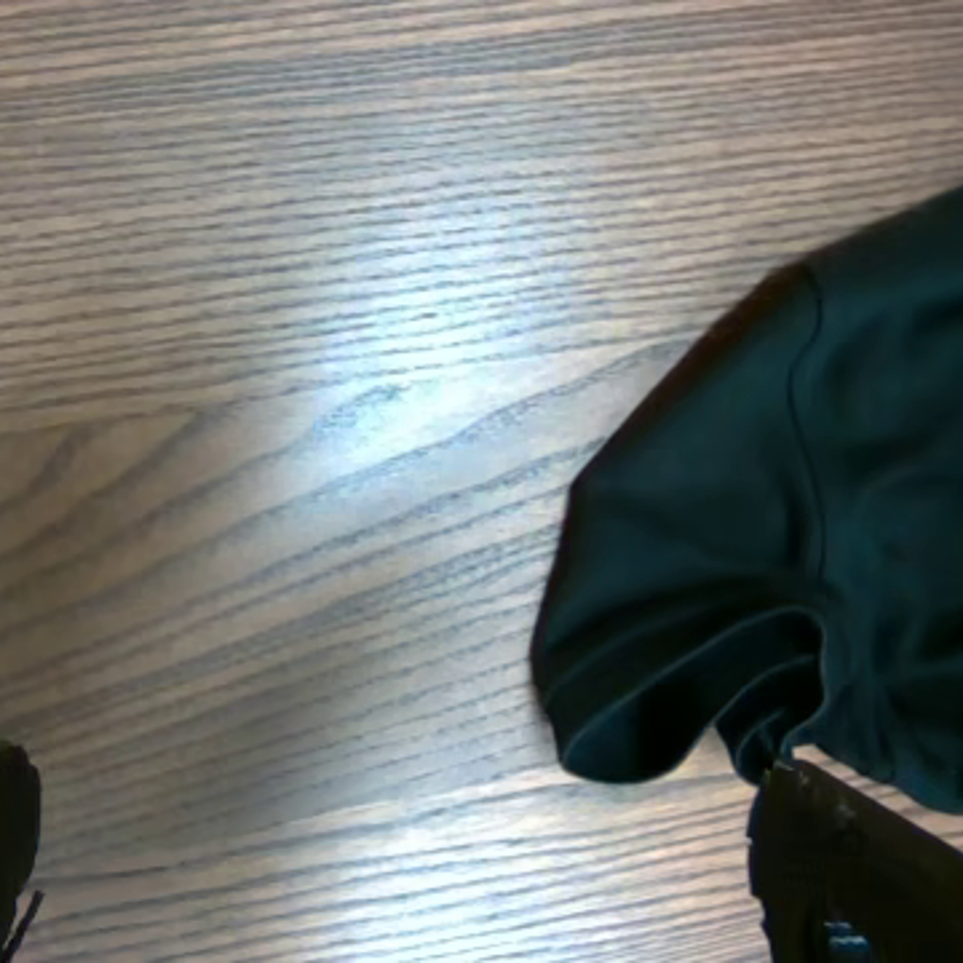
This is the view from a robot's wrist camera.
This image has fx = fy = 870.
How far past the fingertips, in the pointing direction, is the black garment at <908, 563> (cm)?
Ignoring sideways offset, the black garment at <908, 563> is ahead of the fingertips along the gripper's pointing direction by 15.8 cm.

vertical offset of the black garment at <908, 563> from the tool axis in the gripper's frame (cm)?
In the gripper's frame, the vertical correction needed to align with the black garment at <908, 563> is 6.7 cm down.

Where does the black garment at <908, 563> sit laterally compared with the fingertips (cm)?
Centering the tool tip on the black garment at <908, 563> calls for a sideways translation of 15.6 cm right.

